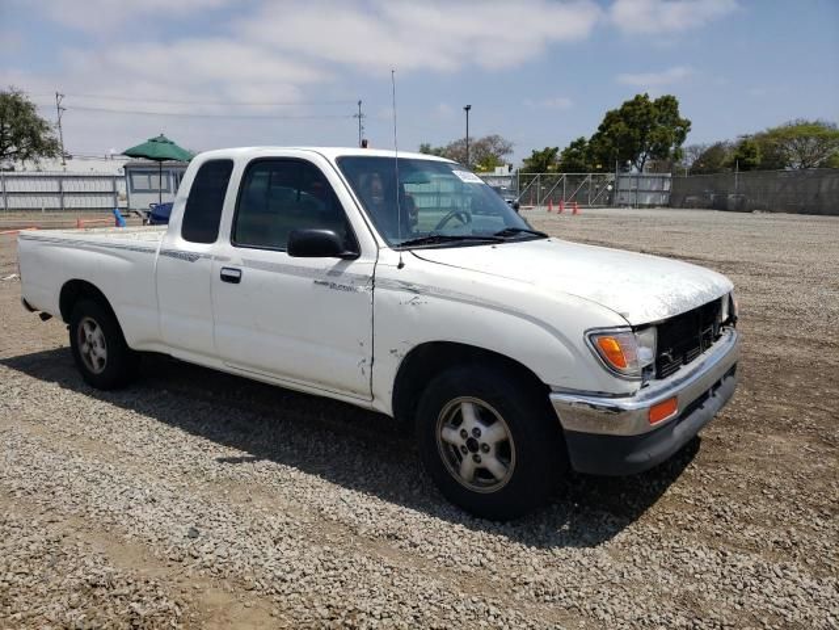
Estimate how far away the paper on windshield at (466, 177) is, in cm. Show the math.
Opposite edges: (452, 171), (484, 183)
Real span ≈ 23.6 cm
Span in pixels = √((484 − 452)² + (183 − 171)²) = 34 px
Focal length ≈ 680 px
Depth = focal length × real span / span in pixels = 680 × 23.6 / 34 = 472.0 cm
